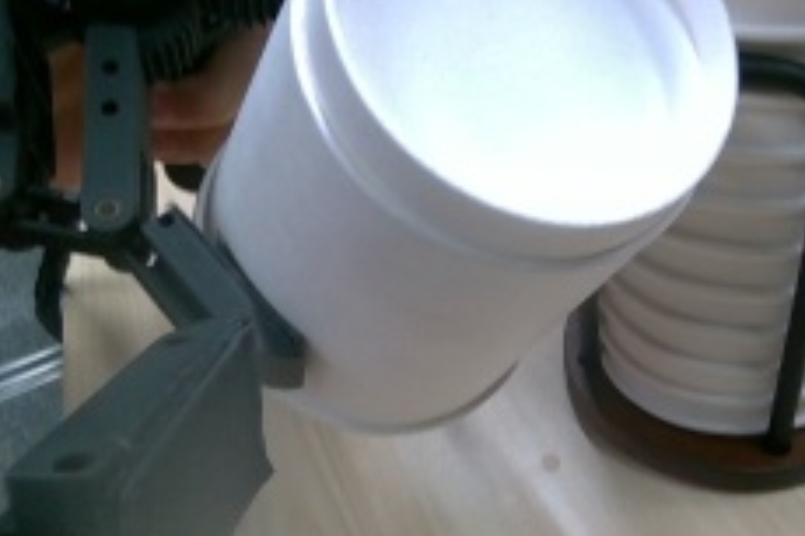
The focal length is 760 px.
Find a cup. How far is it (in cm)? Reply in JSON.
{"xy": [481, 124], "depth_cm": 9.9}
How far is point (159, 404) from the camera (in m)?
0.072
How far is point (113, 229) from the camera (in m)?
0.140
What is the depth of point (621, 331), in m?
0.224
